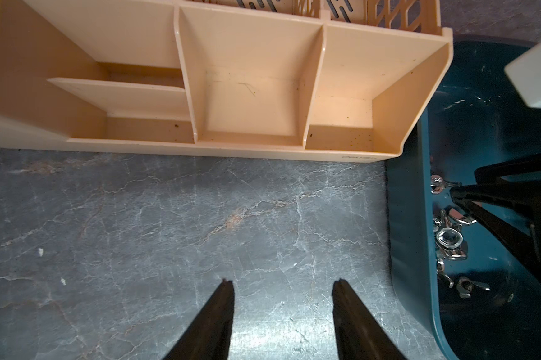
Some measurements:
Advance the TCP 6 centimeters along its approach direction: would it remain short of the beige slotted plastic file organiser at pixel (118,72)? yep
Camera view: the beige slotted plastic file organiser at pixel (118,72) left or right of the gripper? left
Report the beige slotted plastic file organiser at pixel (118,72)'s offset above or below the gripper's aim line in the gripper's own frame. up 7.9 centimeters
